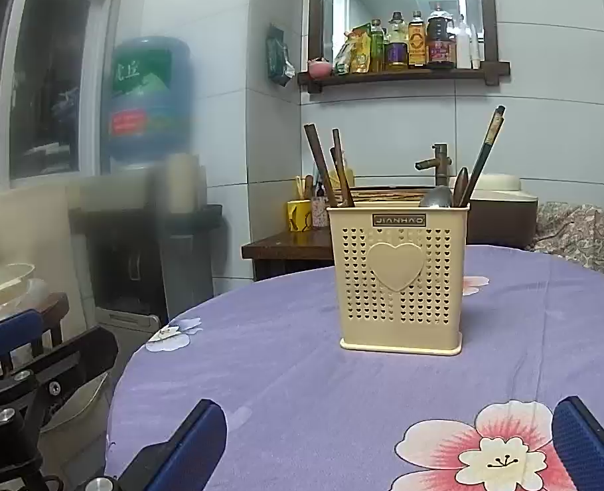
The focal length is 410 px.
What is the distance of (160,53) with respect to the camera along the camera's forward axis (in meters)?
1.076

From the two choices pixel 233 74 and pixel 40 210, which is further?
pixel 233 74

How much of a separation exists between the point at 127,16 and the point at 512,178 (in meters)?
1.426

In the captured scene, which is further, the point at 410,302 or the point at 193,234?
the point at 193,234

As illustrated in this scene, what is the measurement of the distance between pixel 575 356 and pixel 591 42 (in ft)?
4.414

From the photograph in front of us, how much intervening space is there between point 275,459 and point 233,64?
1.191 m

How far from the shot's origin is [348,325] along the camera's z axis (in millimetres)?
434

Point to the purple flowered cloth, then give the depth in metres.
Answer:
[322,389], 0.355 metres

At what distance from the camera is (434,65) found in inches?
48.25

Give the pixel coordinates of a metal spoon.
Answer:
(438, 197)

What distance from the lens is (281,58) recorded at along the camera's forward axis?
127.2 centimetres

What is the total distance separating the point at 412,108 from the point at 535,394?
4.181 feet

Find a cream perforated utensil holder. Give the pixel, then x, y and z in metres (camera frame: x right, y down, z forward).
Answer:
[399, 287], at (0.098, 0.042, 0.399)

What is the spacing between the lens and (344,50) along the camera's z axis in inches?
54.22

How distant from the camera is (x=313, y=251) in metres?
1.119

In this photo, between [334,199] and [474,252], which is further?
[474,252]

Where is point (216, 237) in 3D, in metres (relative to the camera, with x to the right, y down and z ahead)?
(-0.281, -0.029, 1.314)

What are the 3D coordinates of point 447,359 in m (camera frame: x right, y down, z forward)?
(0.144, 0.115, 0.382)

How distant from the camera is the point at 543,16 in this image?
1124 millimetres

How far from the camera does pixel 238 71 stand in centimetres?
119.1
